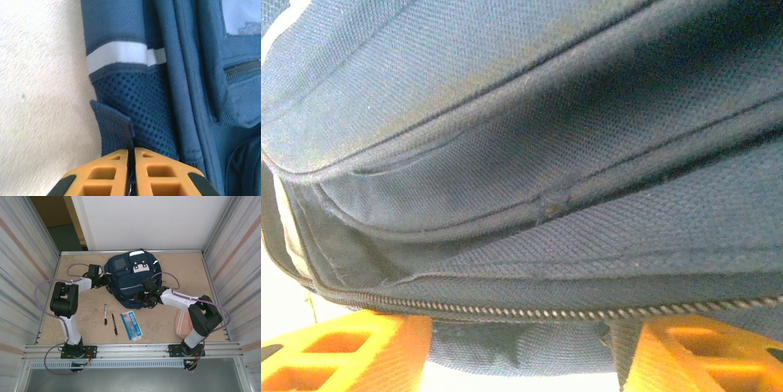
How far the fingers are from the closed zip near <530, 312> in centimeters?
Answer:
2.6 centimeters from the fingertips.
